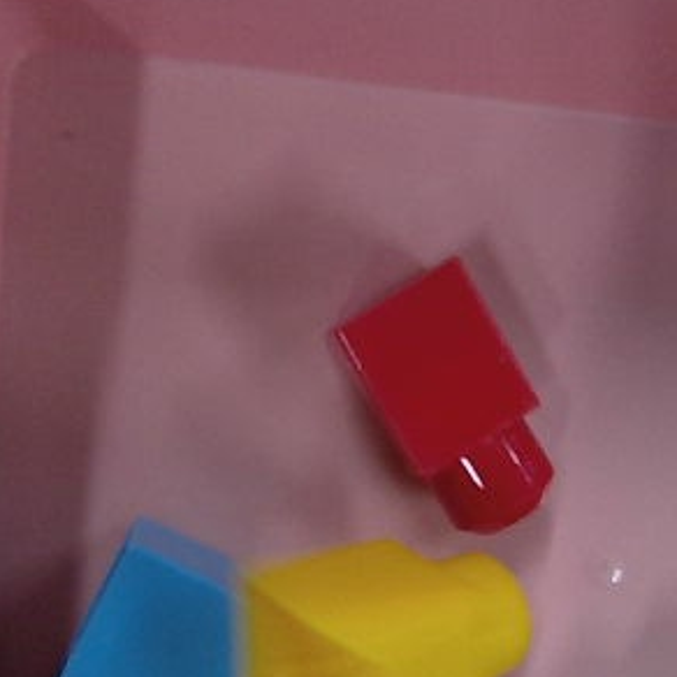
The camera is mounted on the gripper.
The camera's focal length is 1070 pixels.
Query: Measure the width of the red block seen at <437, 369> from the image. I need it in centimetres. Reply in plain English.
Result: The estimated width of the red block seen at <437, 369> is 3.2 cm.
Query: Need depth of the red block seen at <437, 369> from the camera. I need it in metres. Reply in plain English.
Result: The red block seen at <437, 369> appears at a camera distance of 0.234 m.
